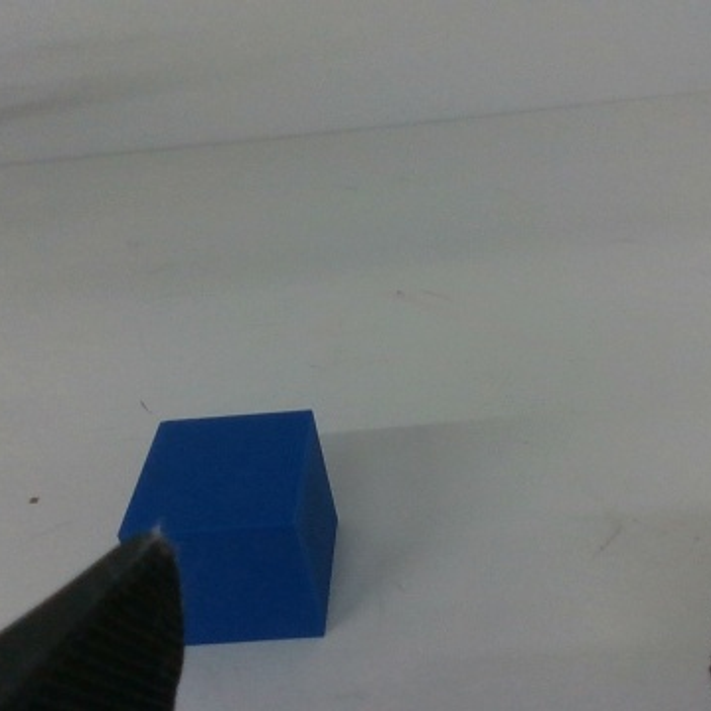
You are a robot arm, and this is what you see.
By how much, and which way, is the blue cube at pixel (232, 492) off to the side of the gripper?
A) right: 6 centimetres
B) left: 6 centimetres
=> B)
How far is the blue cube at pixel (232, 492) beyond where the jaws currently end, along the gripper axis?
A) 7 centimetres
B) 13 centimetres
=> B)
